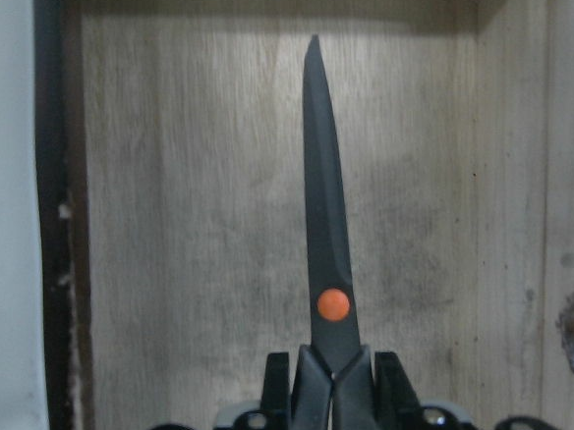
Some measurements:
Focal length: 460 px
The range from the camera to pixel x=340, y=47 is 0.209 meters.
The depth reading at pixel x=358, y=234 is 0.222 meters.
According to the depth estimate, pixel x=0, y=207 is 0.117 meters from the camera.
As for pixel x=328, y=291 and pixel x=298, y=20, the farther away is pixel x=298, y=20.
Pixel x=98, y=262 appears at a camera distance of 0.206 meters.
